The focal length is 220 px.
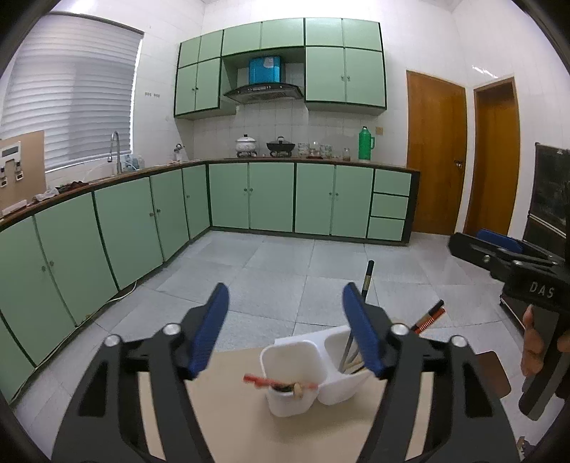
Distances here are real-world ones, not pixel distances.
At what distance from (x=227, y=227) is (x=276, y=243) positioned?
64.5 centimetres

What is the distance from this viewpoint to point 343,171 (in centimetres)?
190.1

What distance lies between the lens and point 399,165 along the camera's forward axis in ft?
7.42

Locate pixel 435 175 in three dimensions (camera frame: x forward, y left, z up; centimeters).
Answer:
(219.1, -184.3, 72.9)

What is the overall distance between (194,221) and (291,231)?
986 millimetres

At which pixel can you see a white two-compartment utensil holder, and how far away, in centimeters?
[314,370], 23.8 centimeters

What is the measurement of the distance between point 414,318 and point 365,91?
1946 mm

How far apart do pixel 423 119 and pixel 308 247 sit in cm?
206.8

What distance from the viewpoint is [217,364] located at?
330mm

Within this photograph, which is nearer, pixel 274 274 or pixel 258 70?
pixel 274 274

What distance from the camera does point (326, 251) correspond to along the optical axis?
6.390 ft

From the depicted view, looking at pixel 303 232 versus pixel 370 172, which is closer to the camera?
pixel 370 172

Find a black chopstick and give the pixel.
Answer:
(367, 281)

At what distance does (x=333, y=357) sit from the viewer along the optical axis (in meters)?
0.28

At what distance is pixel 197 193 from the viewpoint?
2.05m

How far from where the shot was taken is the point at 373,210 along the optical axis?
6.464ft

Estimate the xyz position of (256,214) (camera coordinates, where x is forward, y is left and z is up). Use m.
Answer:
(2.250, 0.311, 0.200)

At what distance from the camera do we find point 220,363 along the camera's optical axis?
0.33m
